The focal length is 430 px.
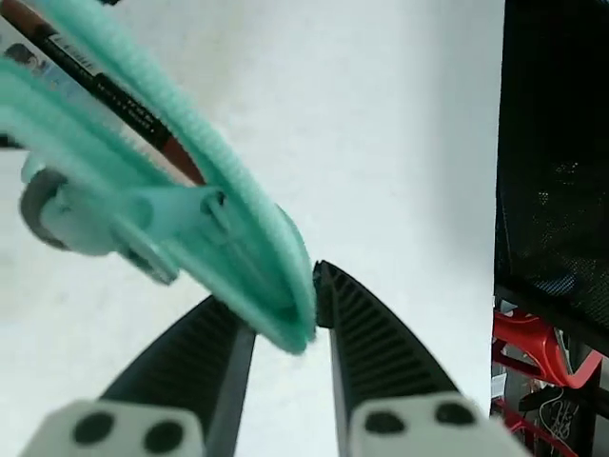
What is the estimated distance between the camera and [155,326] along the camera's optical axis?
31.1cm

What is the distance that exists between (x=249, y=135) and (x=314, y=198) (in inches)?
3.12

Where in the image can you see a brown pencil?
(106, 82)

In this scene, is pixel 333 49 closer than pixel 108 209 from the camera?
No

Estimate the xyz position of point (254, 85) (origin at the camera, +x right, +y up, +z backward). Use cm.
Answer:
(-3.4, 10.6, -33.2)

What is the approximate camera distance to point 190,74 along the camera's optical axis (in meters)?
0.31

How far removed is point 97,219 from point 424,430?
0.236ft

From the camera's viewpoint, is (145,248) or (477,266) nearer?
(145,248)

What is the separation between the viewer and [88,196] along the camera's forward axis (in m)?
0.08

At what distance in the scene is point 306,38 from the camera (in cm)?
35.2

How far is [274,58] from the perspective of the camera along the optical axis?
33.9 centimetres

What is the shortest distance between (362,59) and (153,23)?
0.591 ft

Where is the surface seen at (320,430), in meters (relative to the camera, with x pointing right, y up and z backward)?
(0.020, -0.193, -0.403)

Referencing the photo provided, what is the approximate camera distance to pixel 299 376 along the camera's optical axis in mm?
383

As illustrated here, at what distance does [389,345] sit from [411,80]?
365 millimetres

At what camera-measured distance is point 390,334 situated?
0.10 metres

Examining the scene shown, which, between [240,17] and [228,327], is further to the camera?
[240,17]

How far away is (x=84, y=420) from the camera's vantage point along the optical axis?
73 mm
